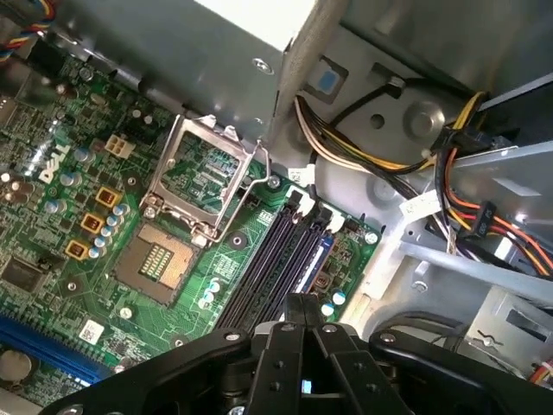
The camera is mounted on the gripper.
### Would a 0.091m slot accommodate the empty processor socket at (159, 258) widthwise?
yes

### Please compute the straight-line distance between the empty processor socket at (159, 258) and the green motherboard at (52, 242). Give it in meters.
0.067m

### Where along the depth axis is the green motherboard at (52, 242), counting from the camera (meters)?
0.209m

